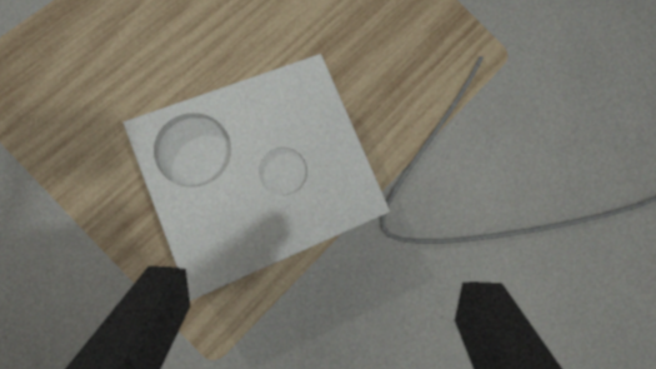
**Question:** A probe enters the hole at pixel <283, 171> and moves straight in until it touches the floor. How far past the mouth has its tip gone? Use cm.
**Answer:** 0.3

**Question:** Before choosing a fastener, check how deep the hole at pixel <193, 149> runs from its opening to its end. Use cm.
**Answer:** 1.1

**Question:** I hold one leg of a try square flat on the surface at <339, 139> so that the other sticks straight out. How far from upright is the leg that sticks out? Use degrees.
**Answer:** 0

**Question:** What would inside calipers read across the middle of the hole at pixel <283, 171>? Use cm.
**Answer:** 3.1

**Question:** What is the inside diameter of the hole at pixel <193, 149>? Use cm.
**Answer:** 4.6

